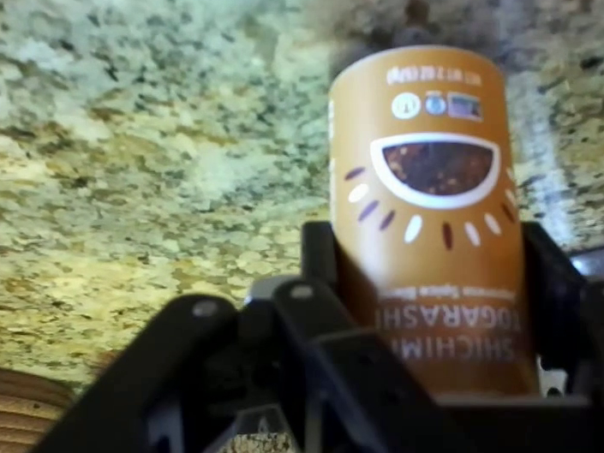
(1) What margin of depth does the spice bottle seen at [431, 181] have over the surface at [393, 393]? (Unit: m)
Solution: The additional distance from the camera to the spice bottle seen at [431, 181], beyond the surface at [393, 393], is 0.055 metres.
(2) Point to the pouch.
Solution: I can't spot any pouch.
